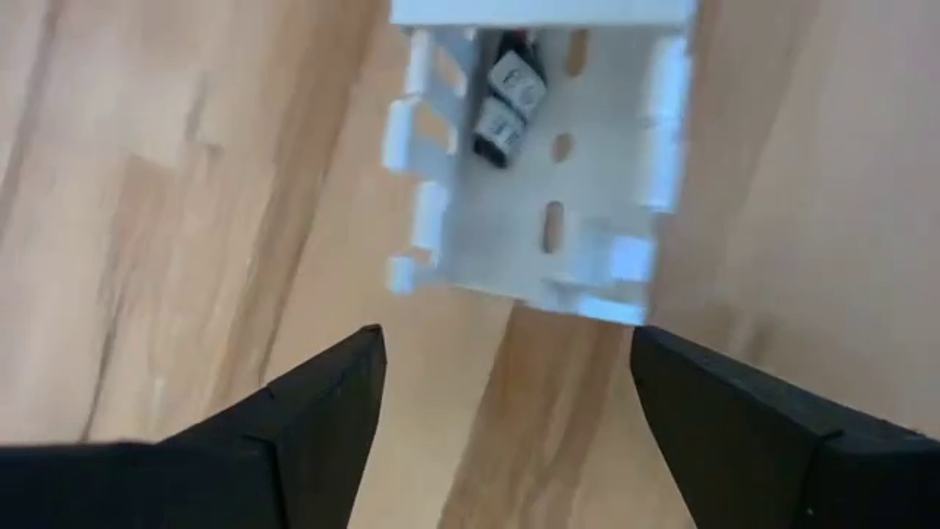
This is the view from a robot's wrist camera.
the open channel located at [544, 221] forward distance from tips along the gripper's axis - 3 centimetres
Aim at the open channel located at [544, 221] image vertical direction - up
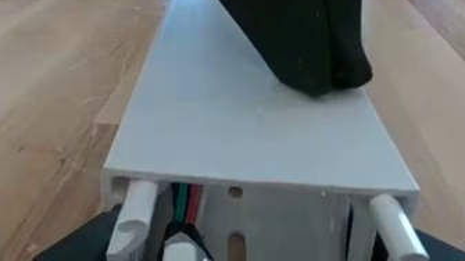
Aim at the flat white lid located at [240, 103] image vertical direction - up
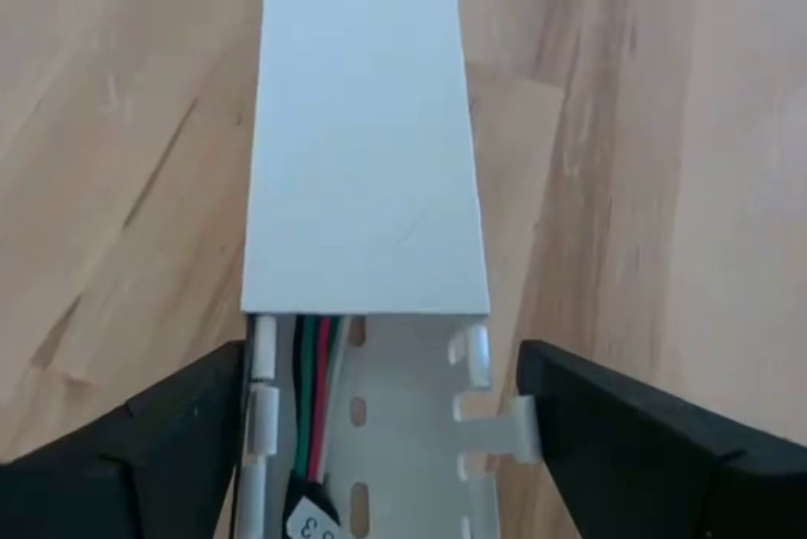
Aim at the flat white cover located at [364, 169] image vertical direction - up
